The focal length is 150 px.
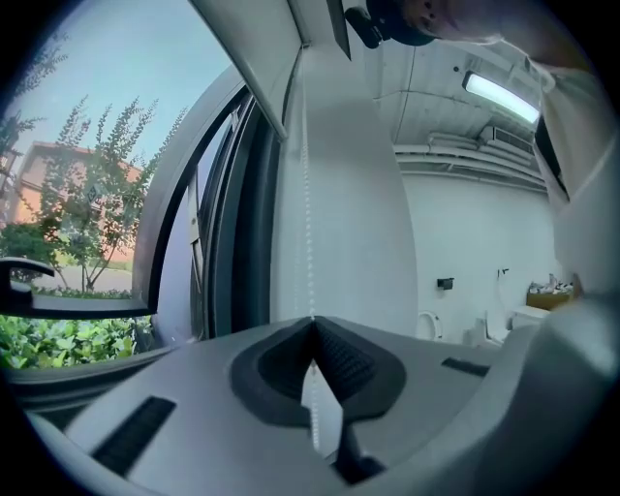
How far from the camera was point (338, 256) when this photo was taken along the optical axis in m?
0.221

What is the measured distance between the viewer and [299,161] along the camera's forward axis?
0.268 meters

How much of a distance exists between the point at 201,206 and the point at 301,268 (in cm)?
24.2

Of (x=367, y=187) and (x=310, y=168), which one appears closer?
(x=367, y=187)

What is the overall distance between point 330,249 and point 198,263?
225 millimetres

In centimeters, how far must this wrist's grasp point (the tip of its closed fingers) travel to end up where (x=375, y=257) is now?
13.4

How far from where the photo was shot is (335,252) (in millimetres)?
224

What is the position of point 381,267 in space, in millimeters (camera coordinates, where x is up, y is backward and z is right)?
(-31, -200, 103)

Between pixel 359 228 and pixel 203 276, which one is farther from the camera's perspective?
pixel 359 228

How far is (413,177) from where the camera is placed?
5.538 feet

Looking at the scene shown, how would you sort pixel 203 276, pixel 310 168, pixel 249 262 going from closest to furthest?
pixel 203 276
pixel 249 262
pixel 310 168

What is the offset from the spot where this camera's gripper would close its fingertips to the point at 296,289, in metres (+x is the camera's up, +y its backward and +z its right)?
(-0.014, -0.118, -0.030)

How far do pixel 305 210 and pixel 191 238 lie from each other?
0.700 feet

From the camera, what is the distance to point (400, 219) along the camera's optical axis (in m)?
0.202

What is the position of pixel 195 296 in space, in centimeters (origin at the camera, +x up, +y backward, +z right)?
(-9.5, -22.6, -21.8)

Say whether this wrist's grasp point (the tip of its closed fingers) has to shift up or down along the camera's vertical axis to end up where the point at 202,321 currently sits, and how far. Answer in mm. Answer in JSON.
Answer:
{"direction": "down", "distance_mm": 51}

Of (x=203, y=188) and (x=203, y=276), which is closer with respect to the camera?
(x=203, y=276)

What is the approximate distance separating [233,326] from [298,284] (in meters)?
0.125

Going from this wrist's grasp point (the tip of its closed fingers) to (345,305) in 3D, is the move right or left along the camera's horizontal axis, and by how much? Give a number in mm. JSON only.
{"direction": "right", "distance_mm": 43}

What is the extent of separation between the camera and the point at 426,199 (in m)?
1.605

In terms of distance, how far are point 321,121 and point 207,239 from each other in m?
0.340

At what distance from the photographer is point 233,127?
0.842 ft

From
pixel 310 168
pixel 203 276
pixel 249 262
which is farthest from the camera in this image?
pixel 310 168

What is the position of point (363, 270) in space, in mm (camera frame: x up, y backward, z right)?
(-35, -206, 78)

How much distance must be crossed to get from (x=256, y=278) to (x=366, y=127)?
358mm

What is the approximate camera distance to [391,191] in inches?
8.33

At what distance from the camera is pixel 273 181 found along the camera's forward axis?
259mm
